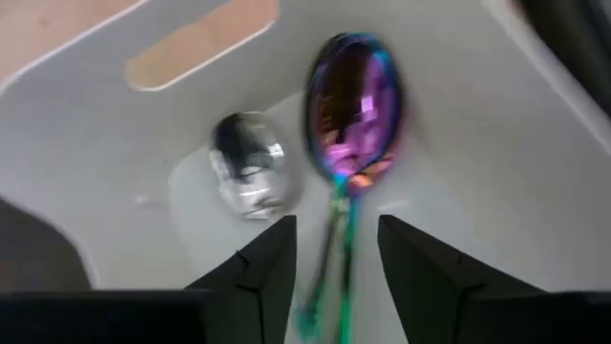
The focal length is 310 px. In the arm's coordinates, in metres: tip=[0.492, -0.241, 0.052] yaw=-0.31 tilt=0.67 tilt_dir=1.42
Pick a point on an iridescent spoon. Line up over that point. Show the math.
Iridescent spoon: pixel (352, 105)
Going straight down, the gripper lands at: (339, 234)
Error right in the picture ≈ 0.008 m
Error up in the picture ≈ 0.049 m
Picture right, in the arm's axes = (cos(yaw), sin(yaw)) = (cos(-0.31), sin(-0.31)) = (0.952, -0.305)
Picture up, in the arm's axes = (-sin(yaw), cos(yaw)) = (0.305, 0.952)
Move = error right × picture right + error up × picture up = 0.008 × (0.952, -0.305) + 0.049 × (0.305, 0.952) = (0.023, 0.044) m
Target = tip + move = (0.492, -0.241) + (0.023, 0.044) = (0.515, -0.197) m
Distance to move = √(0.023² + 0.044²) = 0.050 m
Lined up before the move (within 0.02 m)? 0.050 ≥ 0.02, so no
